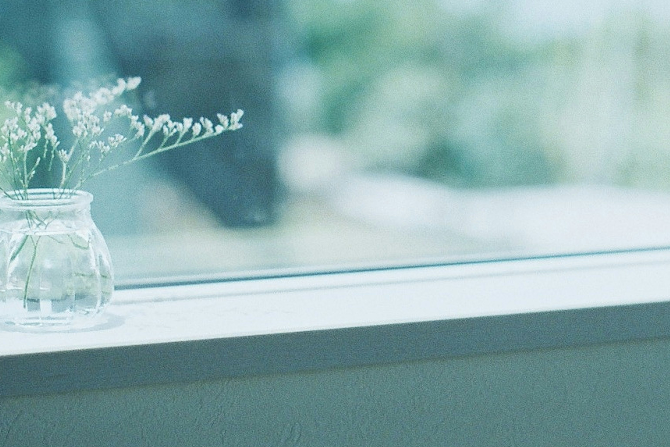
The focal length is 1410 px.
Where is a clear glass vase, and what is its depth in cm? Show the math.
Pixel: (45, 262)
Edges: (38, 188), (51, 329)
Size in pixels = sqrt((51 - 38)^2 + (329 - 188)^2) = 142 px
Actual size: about 7.5 cm
Depth = focal length * actual size / size in pixels = 1410 * 7.5 / 142 = 74.5 cm
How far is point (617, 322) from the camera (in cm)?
79.4
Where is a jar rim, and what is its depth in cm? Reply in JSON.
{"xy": [43, 199], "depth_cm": 76.8}
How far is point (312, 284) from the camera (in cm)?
84.0
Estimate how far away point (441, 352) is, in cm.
76.4
